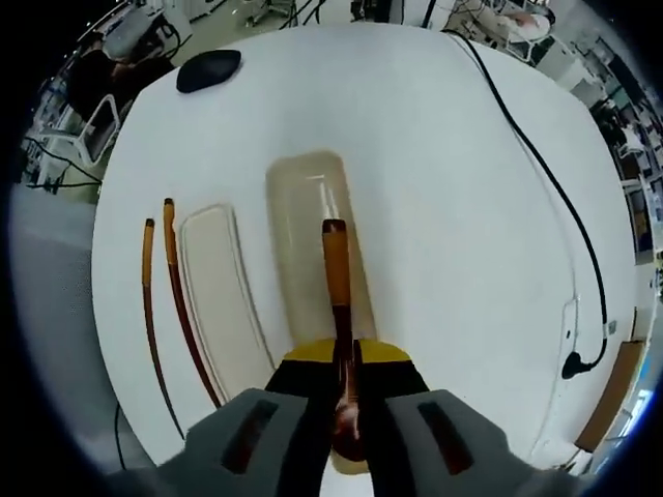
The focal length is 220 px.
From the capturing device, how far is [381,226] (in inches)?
5.92

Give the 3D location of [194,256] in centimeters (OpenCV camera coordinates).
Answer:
(-11.6, 1.1, 14.3)

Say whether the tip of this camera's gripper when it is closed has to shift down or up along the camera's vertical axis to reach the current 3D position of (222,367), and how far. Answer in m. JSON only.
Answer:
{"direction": "down", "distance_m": 0.040}

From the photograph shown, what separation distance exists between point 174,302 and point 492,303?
0.851 ft

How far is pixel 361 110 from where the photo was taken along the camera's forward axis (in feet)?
0.555

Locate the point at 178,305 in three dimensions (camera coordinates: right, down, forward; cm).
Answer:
(-13.3, 5.2, 13.6)

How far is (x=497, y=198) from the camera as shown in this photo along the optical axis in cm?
15.7

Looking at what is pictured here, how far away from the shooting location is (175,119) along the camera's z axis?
0.563 feet

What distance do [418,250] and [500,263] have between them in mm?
79

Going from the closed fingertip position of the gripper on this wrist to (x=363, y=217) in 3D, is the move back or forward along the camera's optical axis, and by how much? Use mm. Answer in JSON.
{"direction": "forward", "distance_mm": 23}

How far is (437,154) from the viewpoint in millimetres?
162

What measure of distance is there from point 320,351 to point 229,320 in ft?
0.276

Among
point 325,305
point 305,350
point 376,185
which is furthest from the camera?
point 376,185

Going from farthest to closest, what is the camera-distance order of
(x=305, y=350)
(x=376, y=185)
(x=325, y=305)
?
(x=376, y=185) → (x=325, y=305) → (x=305, y=350)

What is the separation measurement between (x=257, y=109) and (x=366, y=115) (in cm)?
10.3

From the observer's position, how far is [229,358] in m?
0.130

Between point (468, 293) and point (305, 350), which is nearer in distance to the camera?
point (305, 350)

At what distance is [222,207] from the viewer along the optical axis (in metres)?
0.151

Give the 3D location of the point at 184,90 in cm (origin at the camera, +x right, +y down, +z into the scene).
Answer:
(-20.3, -19.6, 17.5)

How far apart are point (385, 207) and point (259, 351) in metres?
0.136

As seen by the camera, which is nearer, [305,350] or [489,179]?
[305,350]

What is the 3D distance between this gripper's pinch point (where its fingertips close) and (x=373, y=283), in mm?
33

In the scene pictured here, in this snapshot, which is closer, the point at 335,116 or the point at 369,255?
the point at 369,255

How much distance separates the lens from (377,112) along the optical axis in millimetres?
169

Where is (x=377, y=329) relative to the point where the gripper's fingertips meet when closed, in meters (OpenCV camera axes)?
(0.012, 0.003, 0.010)

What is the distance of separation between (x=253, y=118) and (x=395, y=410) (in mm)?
226

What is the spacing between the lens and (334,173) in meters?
0.154
